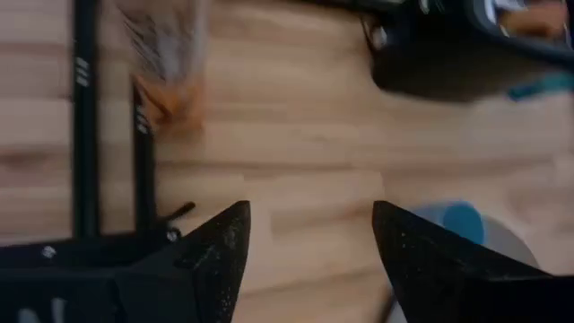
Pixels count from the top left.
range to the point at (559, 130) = 60.1 centimeters
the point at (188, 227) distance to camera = 32.8 centimeters
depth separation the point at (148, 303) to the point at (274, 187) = 32.8 centimeters
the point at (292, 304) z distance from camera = 35.8 centimeters
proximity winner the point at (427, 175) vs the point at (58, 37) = The point at (58, 37)
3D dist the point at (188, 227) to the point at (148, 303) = 30.6 centimeters
